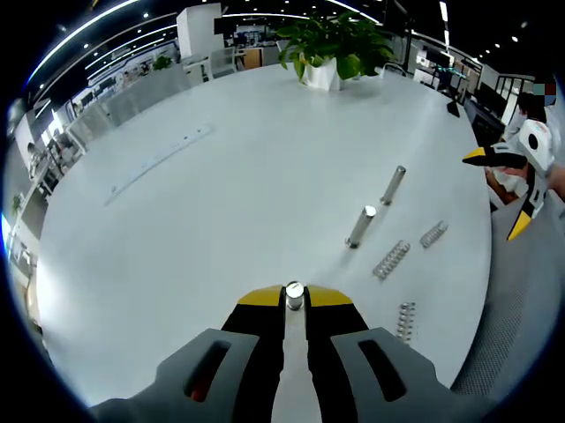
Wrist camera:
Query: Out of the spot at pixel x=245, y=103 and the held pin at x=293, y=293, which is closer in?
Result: The held pin at x=293, y=293.
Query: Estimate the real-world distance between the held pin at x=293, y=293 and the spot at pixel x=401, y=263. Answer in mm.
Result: 137 mm.
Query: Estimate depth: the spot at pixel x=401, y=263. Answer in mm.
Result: 173 mm.
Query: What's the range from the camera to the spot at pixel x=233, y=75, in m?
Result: 0.786 m.
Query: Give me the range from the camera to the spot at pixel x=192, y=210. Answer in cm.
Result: 22.3 cm.
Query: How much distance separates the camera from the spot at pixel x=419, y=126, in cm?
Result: 40.1 cm.
